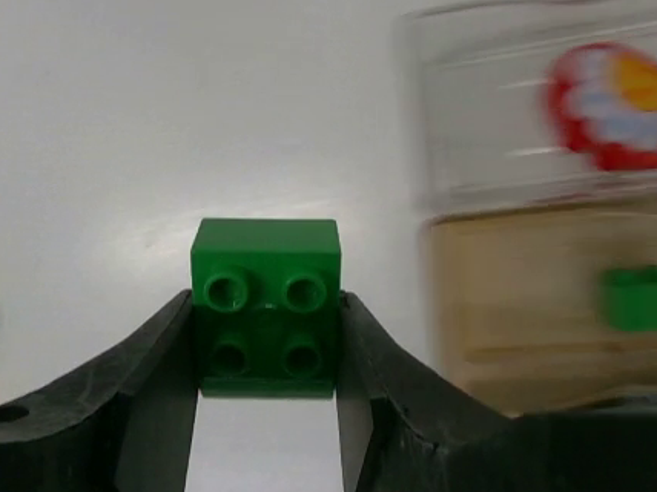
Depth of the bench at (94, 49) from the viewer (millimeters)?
About 332 mm.
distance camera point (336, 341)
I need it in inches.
It's 5.3 in away.
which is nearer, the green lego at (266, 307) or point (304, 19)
That would be the green lego at (266, 307).
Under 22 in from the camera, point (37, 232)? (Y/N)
Y.
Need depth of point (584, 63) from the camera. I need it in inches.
The depth is 9.8 in.
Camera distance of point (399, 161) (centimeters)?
Its depth is about 30.2 cm.
